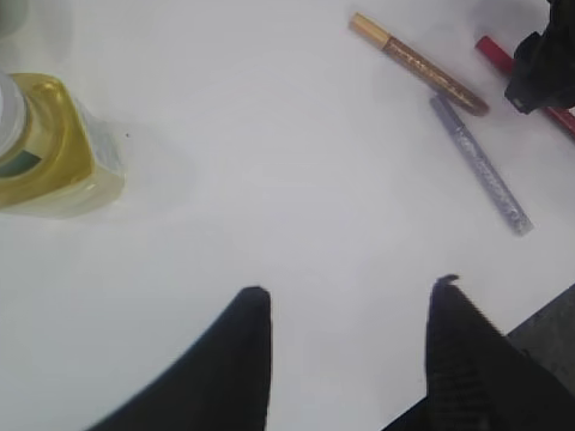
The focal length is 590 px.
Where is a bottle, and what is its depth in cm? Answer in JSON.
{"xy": [34, 156], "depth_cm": 25.4}
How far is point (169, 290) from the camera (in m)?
0.410
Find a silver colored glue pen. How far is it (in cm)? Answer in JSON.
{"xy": [495, 186], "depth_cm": 46.1}
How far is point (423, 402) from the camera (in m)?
0.451
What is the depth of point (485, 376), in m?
0.084
